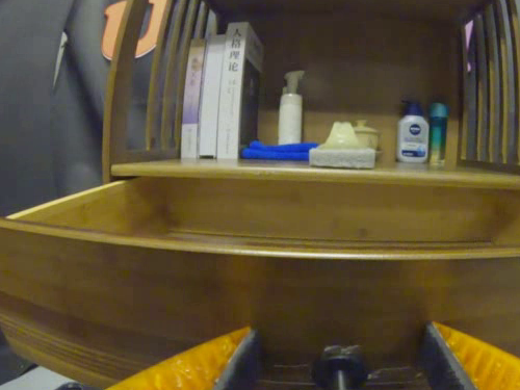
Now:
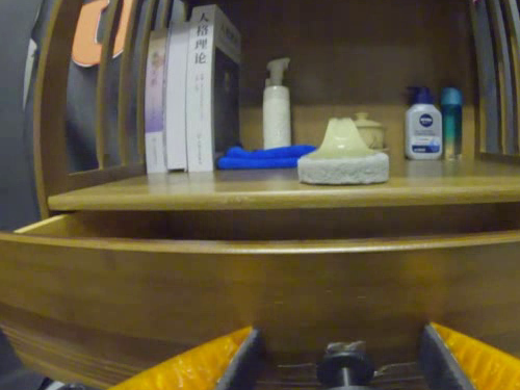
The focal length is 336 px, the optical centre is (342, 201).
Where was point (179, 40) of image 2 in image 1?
[216, 49]
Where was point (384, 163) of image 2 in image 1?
[372, 155]
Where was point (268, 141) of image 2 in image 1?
[282, 139]
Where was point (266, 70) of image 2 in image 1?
[284, 79]
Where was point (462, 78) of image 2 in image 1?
[450, 95]
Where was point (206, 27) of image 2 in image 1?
[239, 41]
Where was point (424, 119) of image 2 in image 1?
[414, 128]
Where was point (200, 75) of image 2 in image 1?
[232, 80]
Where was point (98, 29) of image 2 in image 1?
[127, 27]
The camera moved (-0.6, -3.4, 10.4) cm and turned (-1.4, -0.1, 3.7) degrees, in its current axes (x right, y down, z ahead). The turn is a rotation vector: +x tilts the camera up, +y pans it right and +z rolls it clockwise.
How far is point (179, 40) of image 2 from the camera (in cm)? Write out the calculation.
Match in image 1: (216, 49)
Lens distortion: too large to triangulate
Depth by eye ≈ 36.7 cm
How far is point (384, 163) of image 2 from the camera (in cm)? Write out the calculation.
Match in image 1: (372, 155)
Lens distortion: too large to triangulate
Depth by eye ≈ 25.5 cm
